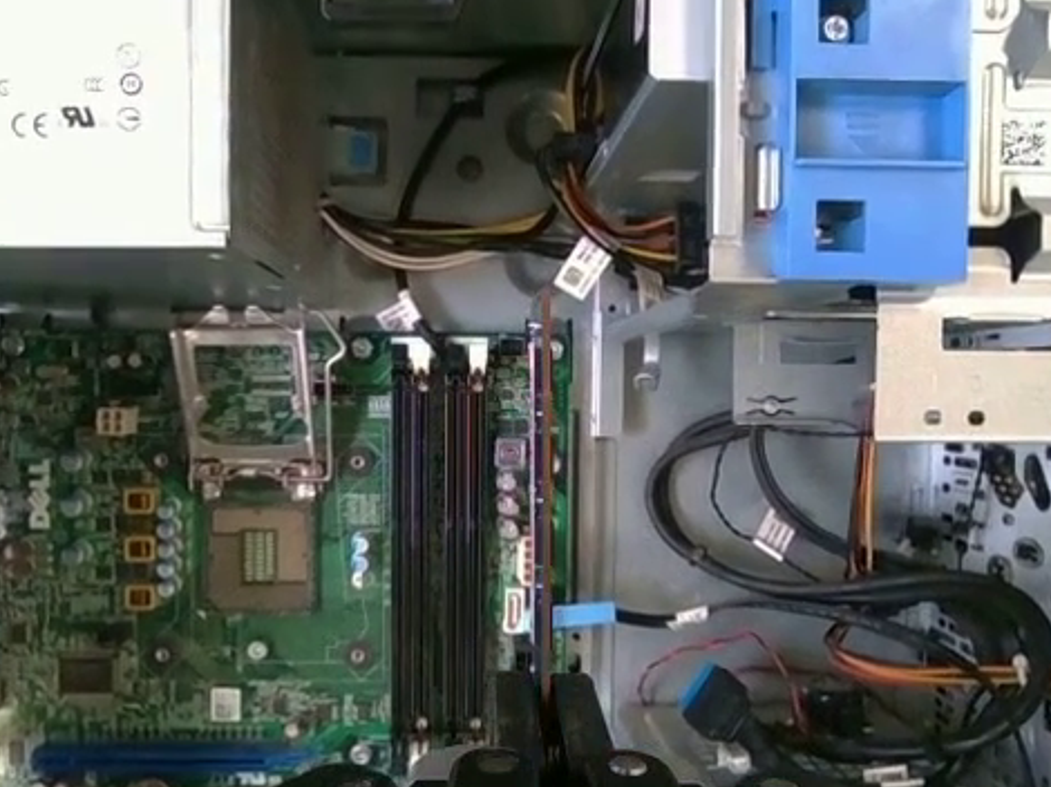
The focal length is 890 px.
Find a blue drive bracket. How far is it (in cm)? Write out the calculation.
Pixel: (862, 32)
Edges: (749, 84), (966, 88)
Size in the image = √((966 - 749)² + (88 - 84)²) = 217 px
Actual size ≈ 4.5 cm
Depth = focal length · actual size / size in the image = 890 · 4.5 / 217 = 18.5 cm
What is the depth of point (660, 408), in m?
0.353
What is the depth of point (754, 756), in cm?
28.9
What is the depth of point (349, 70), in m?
0.340
